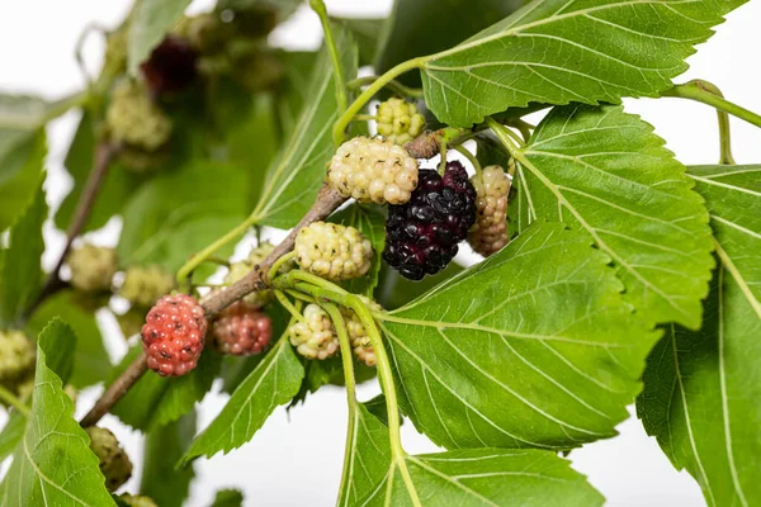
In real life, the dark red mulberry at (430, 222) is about 22 mm long.
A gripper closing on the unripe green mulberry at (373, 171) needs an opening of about 11 mm.
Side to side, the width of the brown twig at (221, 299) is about 4 mm.
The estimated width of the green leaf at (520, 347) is 40 mm.
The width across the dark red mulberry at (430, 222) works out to 14 mm.
